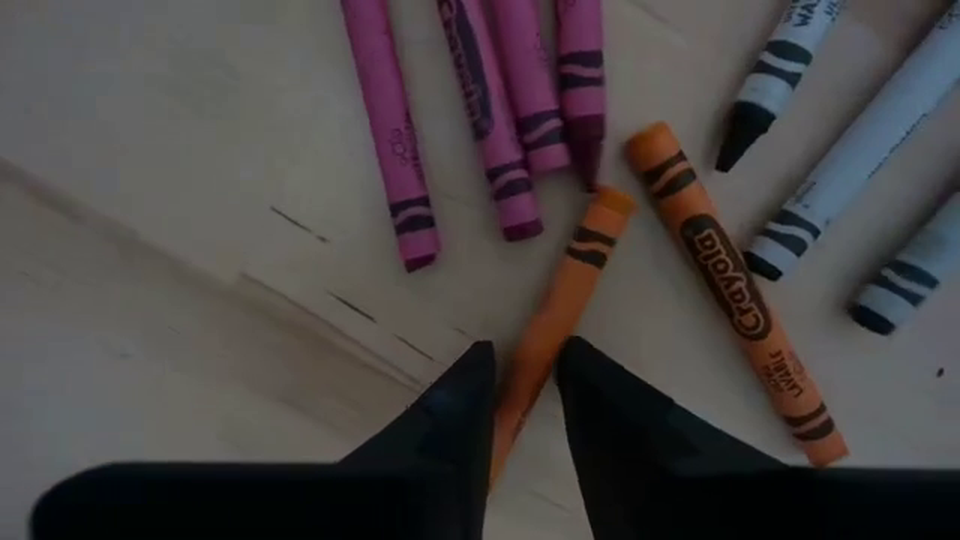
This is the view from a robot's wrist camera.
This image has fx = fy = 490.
Rotate this picture by 180°. Which side is the orange crayon seen at (657, 159) on relative to the grey-white crayon seen at (924, 80), right or left? right
If someone pokes the left side of the orange crayon seen at (657, 159) from the camera's perspective, does it slide closer or farther with respect to the grey-white crayon seen at (924, 80)? closer
